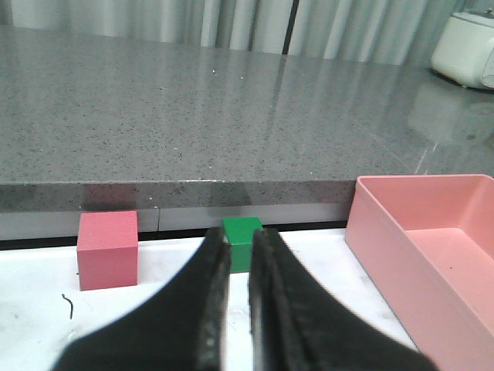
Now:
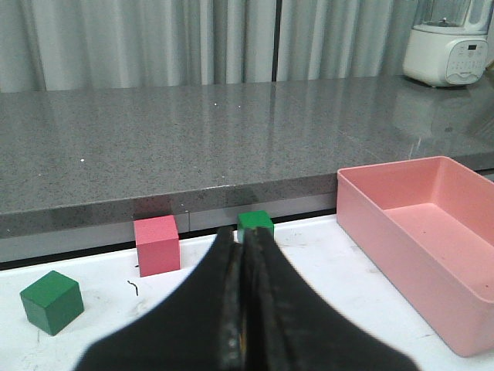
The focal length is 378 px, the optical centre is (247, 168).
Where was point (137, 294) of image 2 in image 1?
[71, 317]
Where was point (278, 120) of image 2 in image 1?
[286, 102]
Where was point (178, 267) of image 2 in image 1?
[134, 282]
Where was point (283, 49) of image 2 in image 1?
[301, 18]
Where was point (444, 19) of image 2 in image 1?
[489, 10]
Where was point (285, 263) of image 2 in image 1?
on the gripper
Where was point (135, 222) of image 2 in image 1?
[82, 216]
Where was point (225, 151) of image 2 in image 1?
[217, 131]
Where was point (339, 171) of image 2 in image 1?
[359, 178]
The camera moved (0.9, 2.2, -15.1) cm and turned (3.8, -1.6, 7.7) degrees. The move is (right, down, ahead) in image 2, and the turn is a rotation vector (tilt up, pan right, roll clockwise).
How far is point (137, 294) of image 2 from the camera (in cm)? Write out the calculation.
In image 1: (71, 317)
Lens distortion: small
Without the rotation = (71, 317) rotated by (-3.8, 1.6, -7.7) degrees = (102, 367)
Shift in y = 367 − 294 = 73 px
Pixels from centre = 367 − 168 = 199 px
Depth = (focal length × move down − pixels from centre × move ahead) ÷ shift = (378 × 2.2 − 199 × (-15.1)) ÷ 73 = (831.6 − (-3004.9)) ÷ 73 = 3836.5 ÷ 73 = 52.6 cm
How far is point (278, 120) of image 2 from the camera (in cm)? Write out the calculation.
In image 1: (286, 102)
Lens distortion: small
Without the rotation = (286, 102) rotated by (-3.8, 1.6, -7.7) degrees = (289, 122)
Shift in x = 289 − 278 = 11 px
Pixels from centre = 289 − 247 = 42 px
Depth = (focal length × move right − pixels from centre × move ahead) ÷ shift = (378 × 0.9 − 42 × (-15.1)) ÷ 11 = (340.2 − (-634.2)) ÷ 11 = 974.4 ÷ 11 = 88.6 cm
